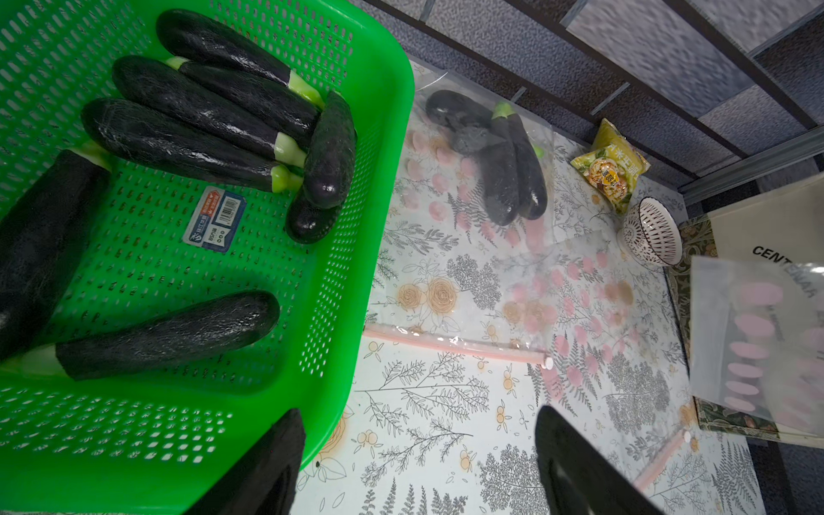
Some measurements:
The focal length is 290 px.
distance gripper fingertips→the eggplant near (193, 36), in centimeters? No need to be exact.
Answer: About 35 centimeters
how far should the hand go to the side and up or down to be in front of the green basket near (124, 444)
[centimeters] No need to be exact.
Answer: 16 centimeters to the left, then 7 centimeters down
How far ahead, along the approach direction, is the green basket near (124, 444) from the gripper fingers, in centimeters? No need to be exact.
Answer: About 4 centimeters
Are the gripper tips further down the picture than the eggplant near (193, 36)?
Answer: Yes
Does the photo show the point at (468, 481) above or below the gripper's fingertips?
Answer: Below
